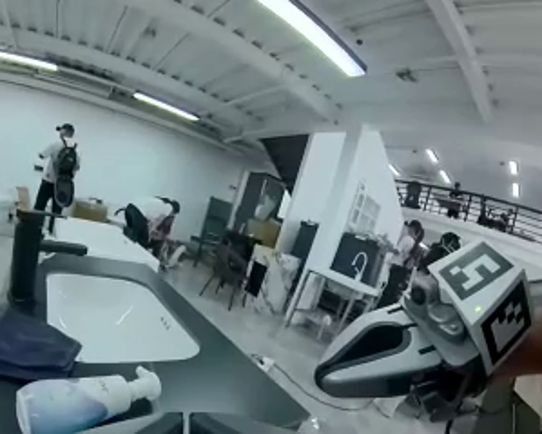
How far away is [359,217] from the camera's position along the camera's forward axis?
435.2cm

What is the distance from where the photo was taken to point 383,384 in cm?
20.8

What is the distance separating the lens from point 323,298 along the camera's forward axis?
3.58m

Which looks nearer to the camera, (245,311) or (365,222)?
(245,311)

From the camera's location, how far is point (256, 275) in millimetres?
3575

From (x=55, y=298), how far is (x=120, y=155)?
15.710ft

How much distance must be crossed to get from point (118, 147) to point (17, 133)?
1.84 metres

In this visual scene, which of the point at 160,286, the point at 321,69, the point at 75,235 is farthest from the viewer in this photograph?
the point at 321,69

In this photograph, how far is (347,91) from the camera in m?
3.42

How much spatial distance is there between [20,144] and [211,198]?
371.2 centimetres

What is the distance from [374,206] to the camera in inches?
178.47

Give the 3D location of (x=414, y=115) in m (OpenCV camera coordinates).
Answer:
(1.605, -1.140, 3.111)

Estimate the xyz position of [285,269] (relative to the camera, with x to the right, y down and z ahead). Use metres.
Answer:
(0.200, 0.666, 3.582)

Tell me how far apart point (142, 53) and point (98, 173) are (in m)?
2.18

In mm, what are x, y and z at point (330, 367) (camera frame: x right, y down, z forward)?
(60, 130, 229)

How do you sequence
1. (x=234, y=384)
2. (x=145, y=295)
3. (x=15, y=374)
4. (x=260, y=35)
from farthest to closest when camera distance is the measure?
1. (x=260, y=35)
2. (x=145, y=295)
3. (x=234, y=384)
4. (x=15, y=374)

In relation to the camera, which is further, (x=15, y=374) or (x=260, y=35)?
(x=260, y=35)

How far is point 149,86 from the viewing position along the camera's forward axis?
4.28m

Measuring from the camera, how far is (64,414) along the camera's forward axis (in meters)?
0.16

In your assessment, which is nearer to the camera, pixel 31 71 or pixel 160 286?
pixel 160 286

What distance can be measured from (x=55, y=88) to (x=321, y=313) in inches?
216.72

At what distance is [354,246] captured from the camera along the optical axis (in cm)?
357.5

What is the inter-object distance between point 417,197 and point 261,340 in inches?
162.09
